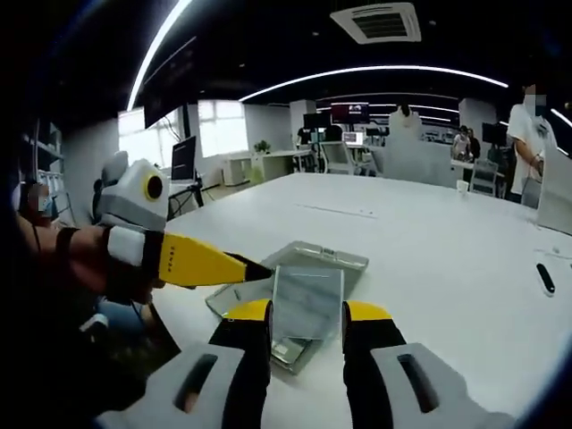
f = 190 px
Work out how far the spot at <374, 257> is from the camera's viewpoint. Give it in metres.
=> I'd estimate 0.374m.
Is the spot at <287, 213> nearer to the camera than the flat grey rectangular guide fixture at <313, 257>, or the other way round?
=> The flat grey rectangular guide fixture at <313, 257>, I think.
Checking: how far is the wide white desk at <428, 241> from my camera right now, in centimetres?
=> It's 39.4cm away.
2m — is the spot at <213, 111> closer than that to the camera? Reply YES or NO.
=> NO
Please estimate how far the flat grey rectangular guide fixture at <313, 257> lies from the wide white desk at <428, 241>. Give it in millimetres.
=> About 298mm.
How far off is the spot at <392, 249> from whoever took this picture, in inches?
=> Close to 15.3in.
